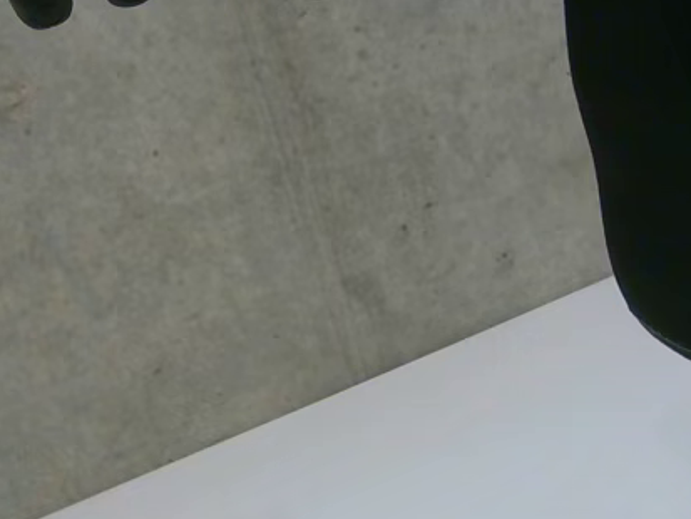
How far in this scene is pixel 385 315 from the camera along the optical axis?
76.7cm

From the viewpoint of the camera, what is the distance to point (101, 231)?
66.2cm

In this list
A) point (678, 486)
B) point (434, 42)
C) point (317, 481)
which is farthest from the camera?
point (434, 42)

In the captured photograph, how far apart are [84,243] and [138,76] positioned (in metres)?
0.18

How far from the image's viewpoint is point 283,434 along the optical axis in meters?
0.71

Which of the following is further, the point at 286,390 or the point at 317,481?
the point at 286,390

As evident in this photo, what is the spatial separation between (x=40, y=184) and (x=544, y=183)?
0.57 m

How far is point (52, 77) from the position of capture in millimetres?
626

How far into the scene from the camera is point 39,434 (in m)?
0.68

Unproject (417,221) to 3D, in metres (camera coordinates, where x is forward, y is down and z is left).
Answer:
(0.761, -0.044, -0.083)

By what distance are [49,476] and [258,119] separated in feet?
1.41

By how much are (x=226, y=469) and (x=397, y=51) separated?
1.581 feet

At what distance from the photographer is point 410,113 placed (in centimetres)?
73.9

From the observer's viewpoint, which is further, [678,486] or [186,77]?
[186,77]

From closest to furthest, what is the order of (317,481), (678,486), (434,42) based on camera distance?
(678,486)
(317,481)
(434,42)

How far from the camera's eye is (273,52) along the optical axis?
68.4cm

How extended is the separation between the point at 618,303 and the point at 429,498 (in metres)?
0.36

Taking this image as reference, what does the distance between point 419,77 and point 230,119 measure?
220 mm

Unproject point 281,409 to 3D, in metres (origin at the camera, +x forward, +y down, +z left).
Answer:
(0.746, 0.166, 0.071)

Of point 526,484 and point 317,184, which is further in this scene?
point 317,184

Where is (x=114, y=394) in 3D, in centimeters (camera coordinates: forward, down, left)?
(69.1, 14.0, 24.1)

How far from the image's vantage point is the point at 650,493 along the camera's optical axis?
49.3 centimetres

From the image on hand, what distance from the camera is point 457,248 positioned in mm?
781
